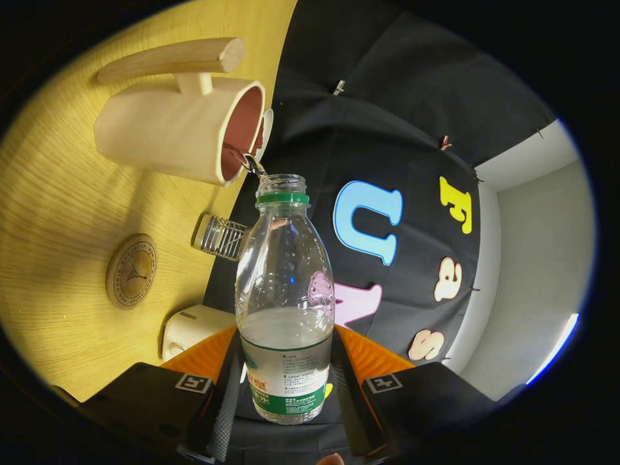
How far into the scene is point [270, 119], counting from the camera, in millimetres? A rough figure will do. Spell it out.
five hundred fifty-three millimetres
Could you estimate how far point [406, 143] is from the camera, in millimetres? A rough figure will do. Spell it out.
nine hundred fifty-eight millimetres
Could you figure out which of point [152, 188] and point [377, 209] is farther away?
point [377, 209]
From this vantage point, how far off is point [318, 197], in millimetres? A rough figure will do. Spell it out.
seven hundred sixty millimetres
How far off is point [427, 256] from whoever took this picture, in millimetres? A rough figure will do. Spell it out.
eight hundred fifty-five millimetres
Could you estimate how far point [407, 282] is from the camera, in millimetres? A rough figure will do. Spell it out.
seven hundred ninety-nine millimetres
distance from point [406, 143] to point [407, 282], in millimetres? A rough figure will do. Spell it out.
eight hundred seven millimetres
